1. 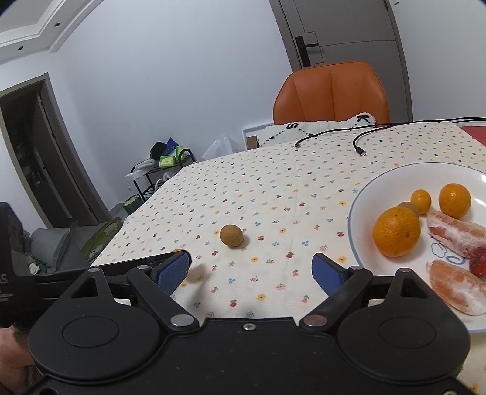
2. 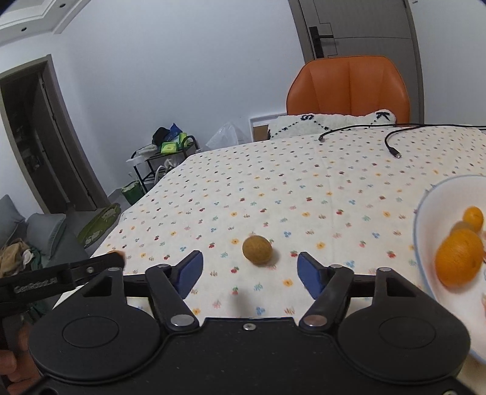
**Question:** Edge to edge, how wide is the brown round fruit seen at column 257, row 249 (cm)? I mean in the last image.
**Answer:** 2.9 centimetres

